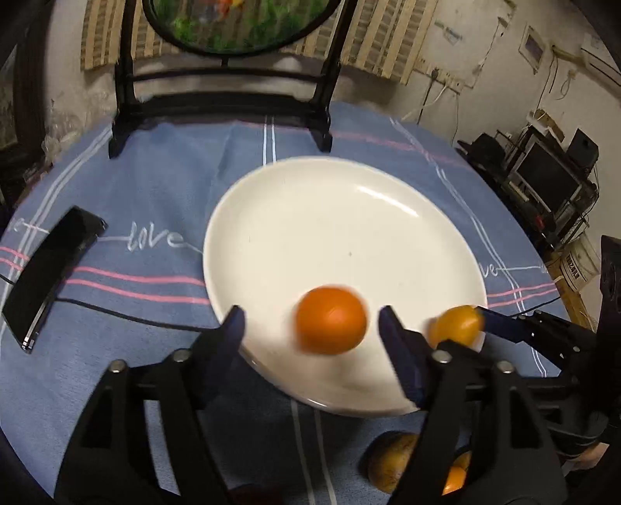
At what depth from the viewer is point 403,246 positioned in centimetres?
23.5

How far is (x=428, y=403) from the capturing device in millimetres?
58

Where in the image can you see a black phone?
(51,268)

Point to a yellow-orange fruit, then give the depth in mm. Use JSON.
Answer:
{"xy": [456, 326], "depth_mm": 140}

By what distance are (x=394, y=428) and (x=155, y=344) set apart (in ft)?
0.570

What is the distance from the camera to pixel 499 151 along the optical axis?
867mm

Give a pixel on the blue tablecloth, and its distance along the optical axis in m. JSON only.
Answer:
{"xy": [155, 183], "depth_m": 0.214}

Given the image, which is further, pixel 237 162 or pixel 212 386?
pixel 237 162

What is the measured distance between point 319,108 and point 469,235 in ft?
1.007

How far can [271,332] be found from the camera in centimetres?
14.9

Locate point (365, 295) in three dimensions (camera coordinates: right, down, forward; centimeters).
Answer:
(4.5, 4.0, 18.9)

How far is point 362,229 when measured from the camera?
0.774ft

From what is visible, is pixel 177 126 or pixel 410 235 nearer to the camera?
pixel 410 235

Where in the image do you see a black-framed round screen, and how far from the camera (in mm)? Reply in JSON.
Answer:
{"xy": [225, 97], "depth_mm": 307}

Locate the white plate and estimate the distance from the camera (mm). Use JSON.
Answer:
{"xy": [295, 218], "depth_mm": 222}

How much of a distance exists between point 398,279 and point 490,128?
4.876 feet

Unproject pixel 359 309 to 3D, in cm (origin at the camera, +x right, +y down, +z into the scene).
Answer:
(2.9, 3.7, 13.5)

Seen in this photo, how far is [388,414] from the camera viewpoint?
0.342 feet

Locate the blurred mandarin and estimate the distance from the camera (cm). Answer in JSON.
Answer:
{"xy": [331, 319], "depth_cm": 12.8}

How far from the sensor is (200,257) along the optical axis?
168 millimetres

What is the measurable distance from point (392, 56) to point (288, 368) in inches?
40.99

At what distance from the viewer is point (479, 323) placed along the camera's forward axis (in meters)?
0.139
